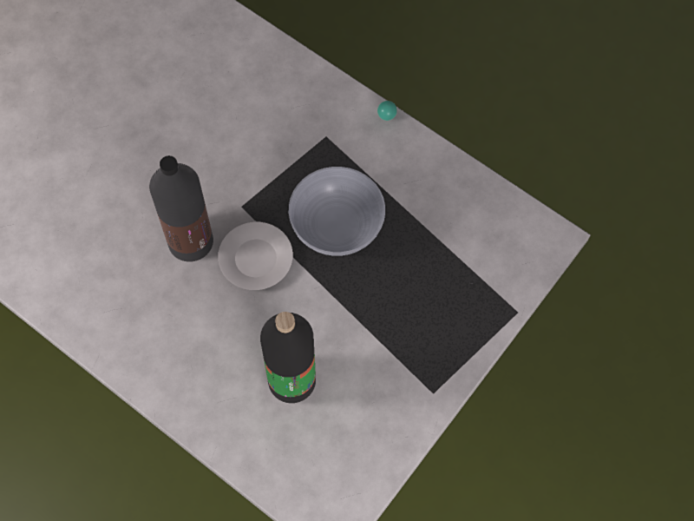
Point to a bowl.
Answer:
[337, 210]

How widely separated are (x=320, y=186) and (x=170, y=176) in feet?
1.247

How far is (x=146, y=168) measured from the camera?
7.193 feet

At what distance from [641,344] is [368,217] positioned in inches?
49.10

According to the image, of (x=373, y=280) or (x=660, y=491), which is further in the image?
(x=660, y=491)

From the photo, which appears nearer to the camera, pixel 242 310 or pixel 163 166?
pixel 163 166

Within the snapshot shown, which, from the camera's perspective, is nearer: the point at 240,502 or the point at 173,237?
the point at 173,237

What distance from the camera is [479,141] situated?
10.867 ft

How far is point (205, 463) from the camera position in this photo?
1.957m

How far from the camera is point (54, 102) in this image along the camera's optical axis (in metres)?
2.251

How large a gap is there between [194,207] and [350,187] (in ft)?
1.162

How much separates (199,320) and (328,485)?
39.4 cm

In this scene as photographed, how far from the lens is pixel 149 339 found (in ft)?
6.717

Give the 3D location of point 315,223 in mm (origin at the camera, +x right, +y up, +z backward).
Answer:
(-62, 72, -2141)

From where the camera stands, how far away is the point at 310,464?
6.421 feet

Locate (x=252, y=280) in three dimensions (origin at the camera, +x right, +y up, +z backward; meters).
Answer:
(-0.180, -0.039, -2.086)

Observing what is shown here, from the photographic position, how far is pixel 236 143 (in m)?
2.217

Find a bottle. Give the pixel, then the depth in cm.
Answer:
[181, 210], 191.3 cm

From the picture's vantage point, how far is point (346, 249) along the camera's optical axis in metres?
2.106
